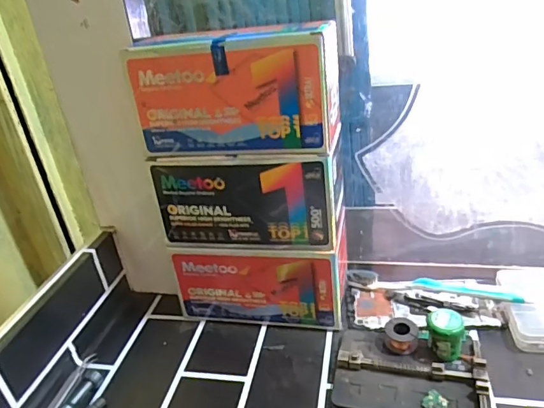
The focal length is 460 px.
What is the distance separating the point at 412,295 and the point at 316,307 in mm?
111

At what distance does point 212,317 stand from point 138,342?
0.273ft

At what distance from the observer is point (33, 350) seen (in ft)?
1.352

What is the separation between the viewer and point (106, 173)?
49.7cm

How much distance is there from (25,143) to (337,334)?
62.2 centimetres

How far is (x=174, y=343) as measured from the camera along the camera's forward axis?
1.588 feet

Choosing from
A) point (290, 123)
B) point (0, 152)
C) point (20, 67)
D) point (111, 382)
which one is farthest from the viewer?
point (0, 152)

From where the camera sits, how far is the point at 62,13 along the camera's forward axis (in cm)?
42.5

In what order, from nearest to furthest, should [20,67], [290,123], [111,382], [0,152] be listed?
1. [290,123]
2. [111,382]
3. [20,67]
4. [0,152]

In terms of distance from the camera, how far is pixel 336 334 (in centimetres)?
46.8

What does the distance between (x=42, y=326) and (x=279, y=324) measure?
23.2 cm

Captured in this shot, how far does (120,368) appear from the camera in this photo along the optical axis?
465mm

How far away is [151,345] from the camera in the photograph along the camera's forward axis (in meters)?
0.489

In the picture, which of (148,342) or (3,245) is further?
(3,245)

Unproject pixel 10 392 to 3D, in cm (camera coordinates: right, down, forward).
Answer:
(-22.0, 15.8, 38.5)

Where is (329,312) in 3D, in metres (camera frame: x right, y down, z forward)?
(0.057, 0.109, 0.460)

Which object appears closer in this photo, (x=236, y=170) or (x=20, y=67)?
(x=236, y=170)

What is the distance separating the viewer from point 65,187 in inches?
34.28

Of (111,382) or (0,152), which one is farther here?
(0,152)

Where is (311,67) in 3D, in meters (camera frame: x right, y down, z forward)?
(0.032, -0.108, 0.363)

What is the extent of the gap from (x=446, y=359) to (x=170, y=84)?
34.4cm

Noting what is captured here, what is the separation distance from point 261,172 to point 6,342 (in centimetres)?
25.9

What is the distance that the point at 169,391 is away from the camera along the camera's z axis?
0.429 meters
